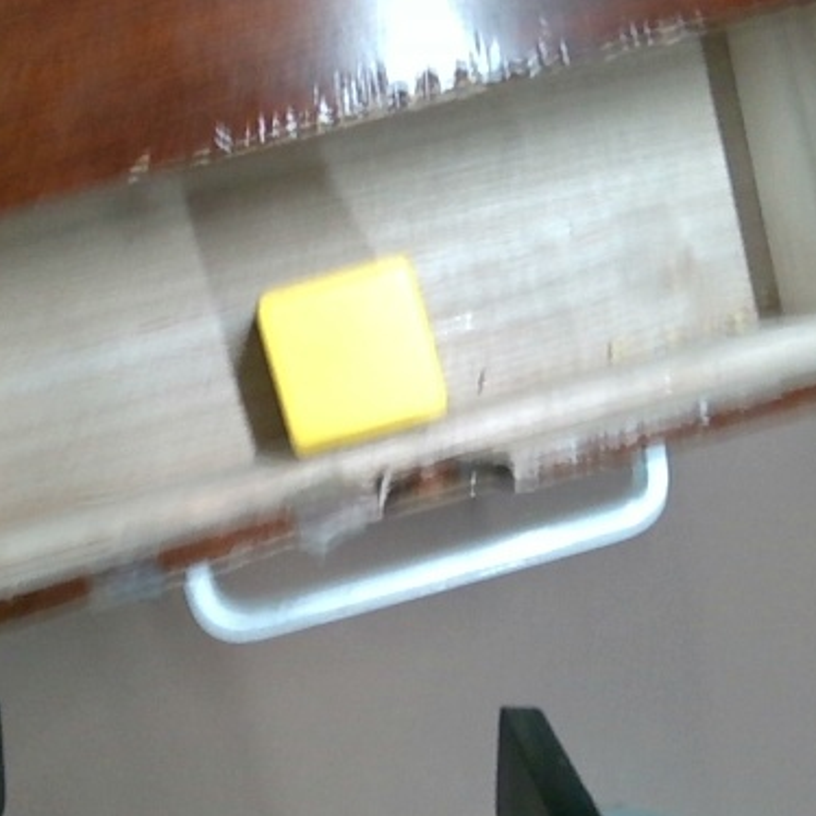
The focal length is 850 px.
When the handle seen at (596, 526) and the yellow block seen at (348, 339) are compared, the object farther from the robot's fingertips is the handle.
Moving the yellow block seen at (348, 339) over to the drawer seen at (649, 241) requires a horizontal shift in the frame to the right.
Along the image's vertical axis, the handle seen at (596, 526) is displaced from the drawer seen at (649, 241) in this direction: down.
